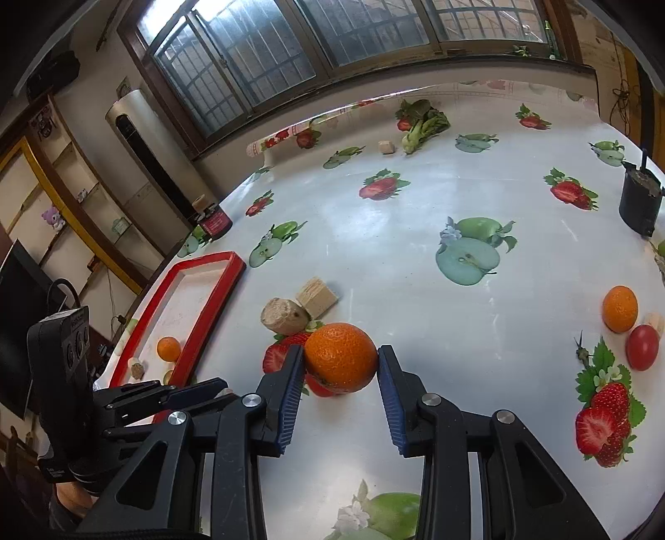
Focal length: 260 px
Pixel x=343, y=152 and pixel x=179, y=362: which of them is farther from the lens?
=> Pixel x=343, y=152
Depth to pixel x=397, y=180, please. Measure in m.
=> 0.339 m
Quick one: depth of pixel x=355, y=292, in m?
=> 0.241 m
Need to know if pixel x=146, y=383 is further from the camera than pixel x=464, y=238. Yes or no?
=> No
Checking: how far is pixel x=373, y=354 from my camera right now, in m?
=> 0.117 m
